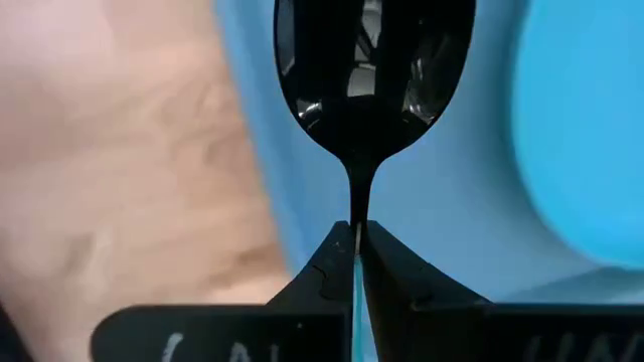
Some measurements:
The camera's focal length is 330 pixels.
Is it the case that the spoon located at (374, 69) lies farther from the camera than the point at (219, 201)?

no

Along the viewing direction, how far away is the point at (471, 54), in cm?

19.1

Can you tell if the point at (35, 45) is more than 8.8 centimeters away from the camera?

yes

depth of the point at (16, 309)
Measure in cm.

19.5

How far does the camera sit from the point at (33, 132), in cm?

16.9

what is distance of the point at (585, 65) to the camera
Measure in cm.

19.8

